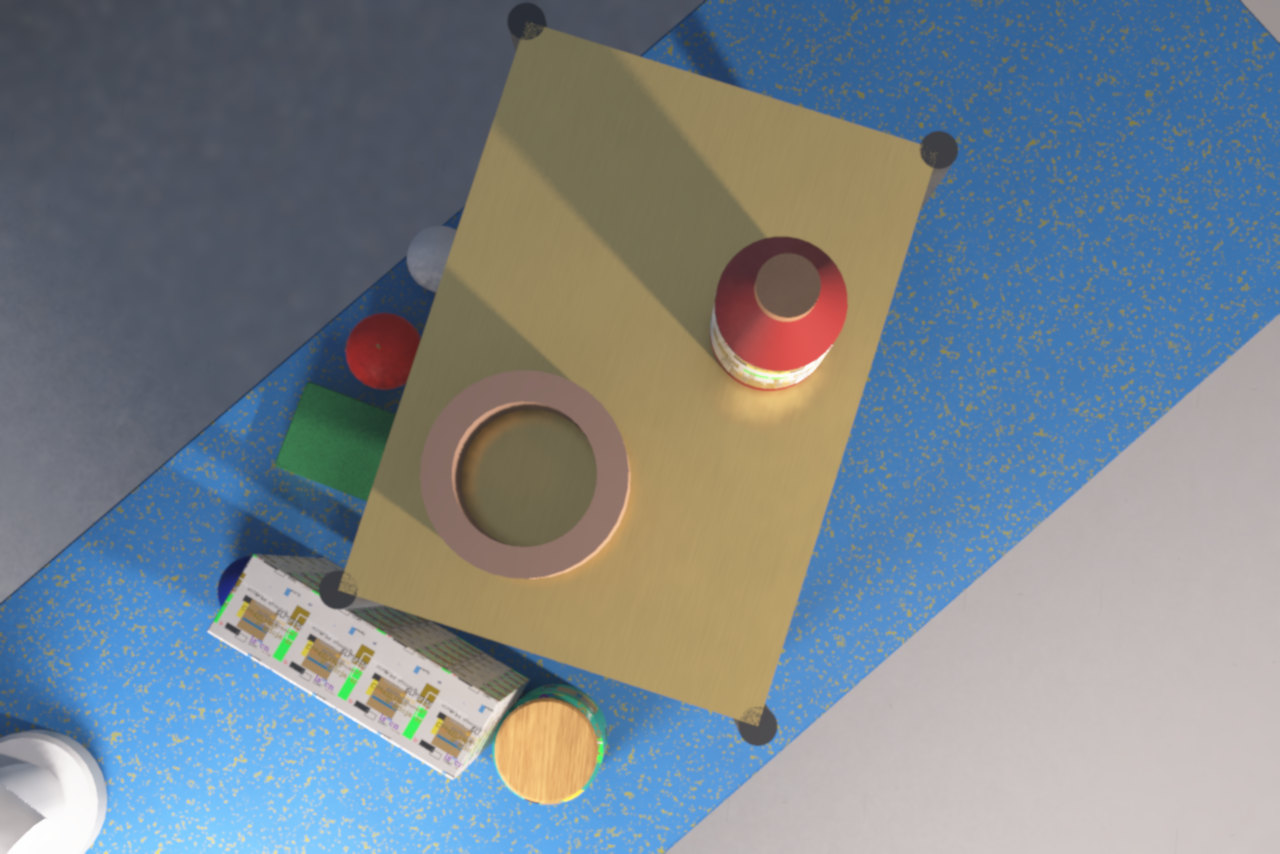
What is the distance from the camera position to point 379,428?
5.183 feet

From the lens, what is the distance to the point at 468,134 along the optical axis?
2423 millimetres

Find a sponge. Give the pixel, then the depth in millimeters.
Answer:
(336, 440), 1579 millimeters

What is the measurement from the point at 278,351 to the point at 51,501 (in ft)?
1.08

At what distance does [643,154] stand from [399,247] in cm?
136.2

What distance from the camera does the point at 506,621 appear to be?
106.7cm

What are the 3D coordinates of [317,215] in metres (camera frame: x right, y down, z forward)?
(-0.397, -0.260, 2.418)

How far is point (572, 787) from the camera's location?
143.9 centimetres

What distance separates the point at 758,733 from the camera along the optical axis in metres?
1.06

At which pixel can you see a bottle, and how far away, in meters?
[777, 312], 0.902 meters

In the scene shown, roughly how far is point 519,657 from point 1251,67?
30.40 inches

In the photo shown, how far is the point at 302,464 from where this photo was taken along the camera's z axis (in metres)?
1.58

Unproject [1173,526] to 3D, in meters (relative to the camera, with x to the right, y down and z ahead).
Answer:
(0.645, 0.120, 2.374)

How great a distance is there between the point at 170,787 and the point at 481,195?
0.72 m

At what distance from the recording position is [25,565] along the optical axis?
7.840 ft

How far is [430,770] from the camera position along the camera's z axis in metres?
1.58

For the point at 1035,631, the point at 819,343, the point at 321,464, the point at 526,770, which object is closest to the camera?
the point at 819,343

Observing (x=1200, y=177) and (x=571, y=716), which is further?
(x=1200, y=177)

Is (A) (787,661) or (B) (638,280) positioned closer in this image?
(B) (638,280)
